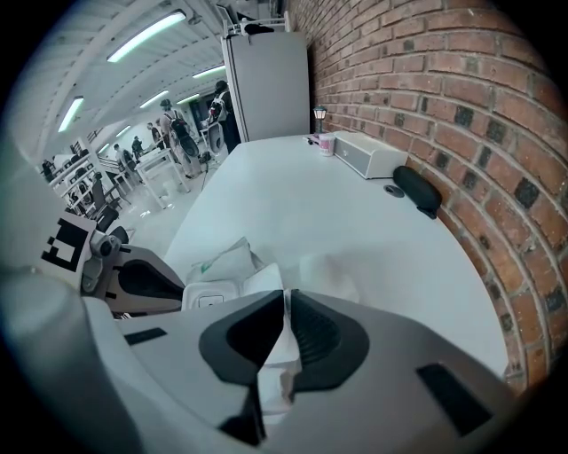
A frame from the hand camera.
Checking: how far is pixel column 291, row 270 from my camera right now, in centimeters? About 17.9 cm from the camera.
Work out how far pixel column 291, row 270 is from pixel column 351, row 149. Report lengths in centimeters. Looks like 38.0 cm.
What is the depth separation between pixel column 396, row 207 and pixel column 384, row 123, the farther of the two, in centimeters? About 7.3 cm.
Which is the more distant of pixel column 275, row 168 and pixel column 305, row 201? Pixel column 275, row 168 is farther.
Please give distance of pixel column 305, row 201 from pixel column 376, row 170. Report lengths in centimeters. Close to 22.2 cm.
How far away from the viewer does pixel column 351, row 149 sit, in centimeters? Maybe 34.2 cm.
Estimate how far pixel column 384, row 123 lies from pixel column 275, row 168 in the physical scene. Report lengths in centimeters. Estimated: 39.9 cm.
